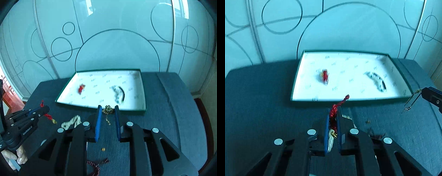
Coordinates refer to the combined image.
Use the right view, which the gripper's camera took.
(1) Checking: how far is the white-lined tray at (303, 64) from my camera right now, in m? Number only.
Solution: 0.346
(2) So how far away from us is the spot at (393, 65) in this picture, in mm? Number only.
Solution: 346
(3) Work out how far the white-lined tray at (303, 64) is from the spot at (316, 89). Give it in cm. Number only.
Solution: 11.5
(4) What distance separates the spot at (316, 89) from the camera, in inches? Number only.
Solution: 11.2
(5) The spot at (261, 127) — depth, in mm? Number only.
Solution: 200
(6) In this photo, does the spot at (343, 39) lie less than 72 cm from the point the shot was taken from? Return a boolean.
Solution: true
